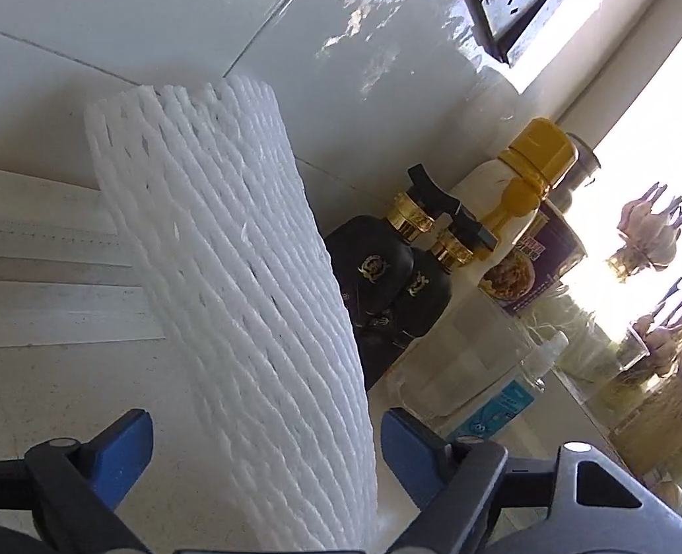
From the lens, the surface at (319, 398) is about 0.143 m away.
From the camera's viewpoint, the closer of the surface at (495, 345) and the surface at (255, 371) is the surface at (255, 371).
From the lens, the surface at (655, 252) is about 0.399 m away.
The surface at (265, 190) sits 0.147 m from the camera.
